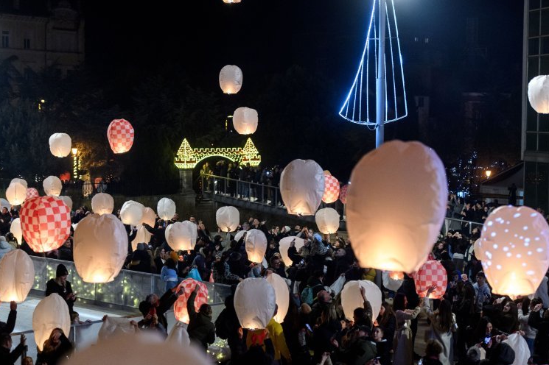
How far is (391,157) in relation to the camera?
6318mm

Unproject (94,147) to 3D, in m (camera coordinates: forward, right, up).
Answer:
(37.36, -8.01, 1.56)

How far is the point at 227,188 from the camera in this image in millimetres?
31342

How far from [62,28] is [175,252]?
4187 cm

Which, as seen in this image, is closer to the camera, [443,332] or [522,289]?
[522,289]

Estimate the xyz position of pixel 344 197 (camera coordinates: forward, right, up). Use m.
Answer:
(22.66, 1.90, -0.41)

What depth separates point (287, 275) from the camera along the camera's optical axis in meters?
15.7

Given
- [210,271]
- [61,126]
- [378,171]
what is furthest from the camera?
[61,126]

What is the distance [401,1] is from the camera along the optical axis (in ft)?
177

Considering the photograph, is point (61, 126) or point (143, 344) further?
point (61, 126)

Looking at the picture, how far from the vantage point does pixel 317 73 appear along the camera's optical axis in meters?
42.1

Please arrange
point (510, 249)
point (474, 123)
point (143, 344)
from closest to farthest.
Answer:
point (143, 344) < point (510, 249) < point (474, 123)

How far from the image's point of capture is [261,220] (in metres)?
29.2

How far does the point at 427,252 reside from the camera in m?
6.73

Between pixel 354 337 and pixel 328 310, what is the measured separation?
4.50ft

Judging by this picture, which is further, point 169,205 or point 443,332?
point 169,205

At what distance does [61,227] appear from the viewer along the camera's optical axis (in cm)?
1260

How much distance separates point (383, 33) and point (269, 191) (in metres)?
14.1

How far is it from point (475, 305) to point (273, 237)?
26.8 feet

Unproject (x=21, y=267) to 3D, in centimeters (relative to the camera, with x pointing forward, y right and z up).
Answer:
(1190, -358, -121)

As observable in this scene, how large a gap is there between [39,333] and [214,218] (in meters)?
21.9

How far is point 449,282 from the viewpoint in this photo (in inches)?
529

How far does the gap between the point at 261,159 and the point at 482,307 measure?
29.3 m
